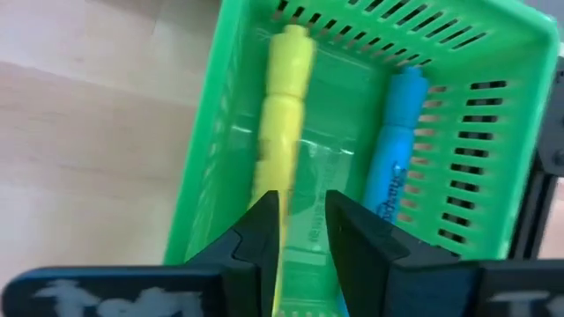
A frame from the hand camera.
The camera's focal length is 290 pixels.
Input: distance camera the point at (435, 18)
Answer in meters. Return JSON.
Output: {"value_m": 0.103}
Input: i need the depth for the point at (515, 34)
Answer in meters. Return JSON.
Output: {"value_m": 0.102}
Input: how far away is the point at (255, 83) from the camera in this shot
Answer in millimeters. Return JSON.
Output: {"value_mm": 128}
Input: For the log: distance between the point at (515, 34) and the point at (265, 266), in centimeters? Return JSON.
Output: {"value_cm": 11.8}
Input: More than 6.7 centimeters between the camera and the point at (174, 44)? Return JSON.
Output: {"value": true}
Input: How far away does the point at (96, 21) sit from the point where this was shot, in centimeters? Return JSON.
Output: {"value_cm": 11.2}
